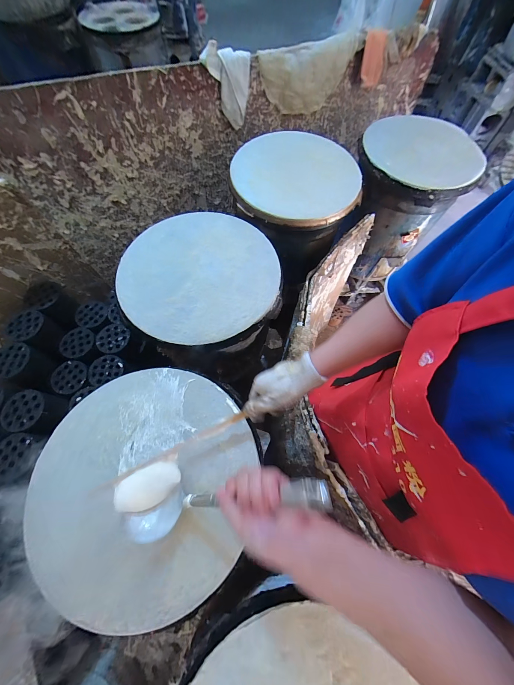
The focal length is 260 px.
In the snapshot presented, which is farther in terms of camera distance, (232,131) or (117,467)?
(232,131)

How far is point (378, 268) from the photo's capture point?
1.140m

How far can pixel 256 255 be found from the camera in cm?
64.3

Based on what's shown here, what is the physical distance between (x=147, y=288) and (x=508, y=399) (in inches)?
24.68

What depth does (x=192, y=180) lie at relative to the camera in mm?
1029

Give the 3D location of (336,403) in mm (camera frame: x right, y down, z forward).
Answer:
(170, 128, 550)

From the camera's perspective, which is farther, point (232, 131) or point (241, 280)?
point (232, 131)

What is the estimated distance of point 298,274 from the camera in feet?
3.156

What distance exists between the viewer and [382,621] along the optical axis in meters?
0.233

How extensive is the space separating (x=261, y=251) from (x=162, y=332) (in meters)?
0.317

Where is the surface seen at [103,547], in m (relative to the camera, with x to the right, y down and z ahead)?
(-0.237, 0.318, 0.413)

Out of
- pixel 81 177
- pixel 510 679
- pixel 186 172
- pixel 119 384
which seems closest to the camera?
pixel 510 679

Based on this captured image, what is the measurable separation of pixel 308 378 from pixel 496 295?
0.247 meters

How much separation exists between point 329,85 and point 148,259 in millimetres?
934

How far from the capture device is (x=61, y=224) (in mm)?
993

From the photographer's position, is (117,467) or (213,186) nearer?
(117,467)

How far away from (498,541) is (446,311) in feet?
0.629

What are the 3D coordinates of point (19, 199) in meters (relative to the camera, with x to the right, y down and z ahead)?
(-0.589, -0.355, 0.632)

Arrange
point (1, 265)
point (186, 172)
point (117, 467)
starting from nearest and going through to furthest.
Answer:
point (117, 467)
point (1, 265)
point (186, 172)

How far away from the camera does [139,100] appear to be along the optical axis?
2.498 ft

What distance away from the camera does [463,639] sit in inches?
8.59

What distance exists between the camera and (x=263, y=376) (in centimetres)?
43.9

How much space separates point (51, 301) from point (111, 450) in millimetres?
571
